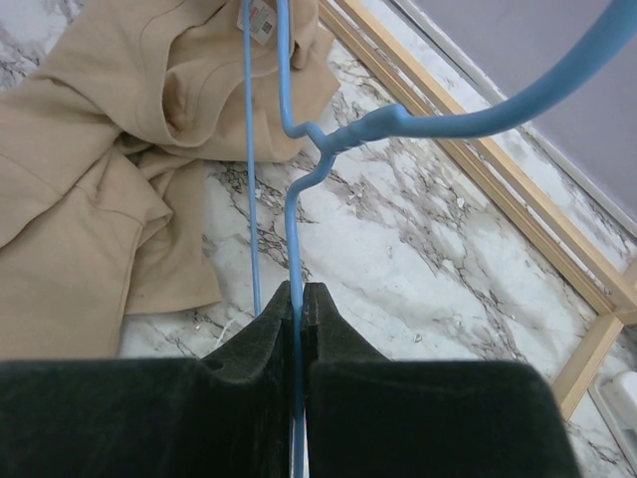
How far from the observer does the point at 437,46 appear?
0.487 m

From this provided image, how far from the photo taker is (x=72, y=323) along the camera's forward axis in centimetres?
25.7

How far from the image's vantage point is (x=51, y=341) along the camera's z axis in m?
0.254

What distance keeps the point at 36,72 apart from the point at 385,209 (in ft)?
0.954

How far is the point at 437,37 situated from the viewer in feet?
1.619

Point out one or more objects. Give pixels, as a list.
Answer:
- light-blue hanger (383,123)

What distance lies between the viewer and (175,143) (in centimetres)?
26.1

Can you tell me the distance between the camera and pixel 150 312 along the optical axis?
0.881 ft

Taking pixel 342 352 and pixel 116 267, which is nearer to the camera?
pixel 342 352

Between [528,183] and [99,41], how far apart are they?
0.378 meters

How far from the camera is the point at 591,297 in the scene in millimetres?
382

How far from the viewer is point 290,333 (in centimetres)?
9.8

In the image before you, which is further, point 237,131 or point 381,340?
point 381,340

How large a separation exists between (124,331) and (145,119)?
0.147m

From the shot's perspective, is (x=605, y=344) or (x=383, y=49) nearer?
(x=605, y=344)

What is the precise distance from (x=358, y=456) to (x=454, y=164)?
1.387ft

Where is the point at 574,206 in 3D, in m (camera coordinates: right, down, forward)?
(0.290, -0.039, 0.442)

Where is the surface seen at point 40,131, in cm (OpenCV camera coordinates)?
(-18.8, -7.3, 26.0)
